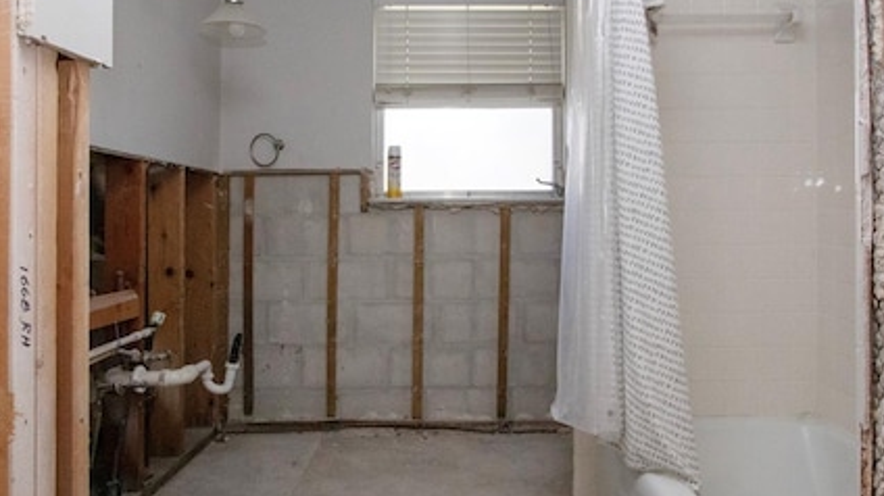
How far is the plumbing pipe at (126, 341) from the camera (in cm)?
288.7
